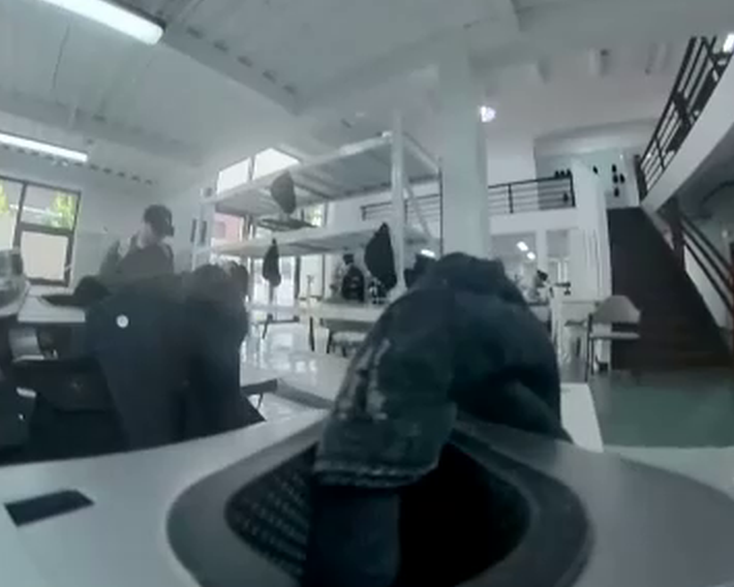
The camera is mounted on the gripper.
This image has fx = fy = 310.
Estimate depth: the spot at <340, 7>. 4.9 ft
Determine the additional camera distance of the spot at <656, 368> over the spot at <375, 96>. 1.3 ft
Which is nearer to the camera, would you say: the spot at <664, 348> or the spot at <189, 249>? The spot at <664, 348>
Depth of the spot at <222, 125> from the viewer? 9.5 ft
